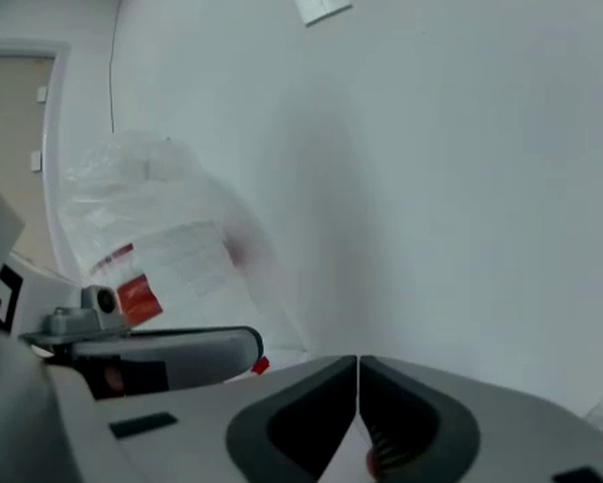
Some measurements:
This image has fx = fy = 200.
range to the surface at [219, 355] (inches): 3.8
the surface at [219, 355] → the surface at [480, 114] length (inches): 14.7
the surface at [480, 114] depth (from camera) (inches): 7.3
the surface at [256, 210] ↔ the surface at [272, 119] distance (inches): 6.4
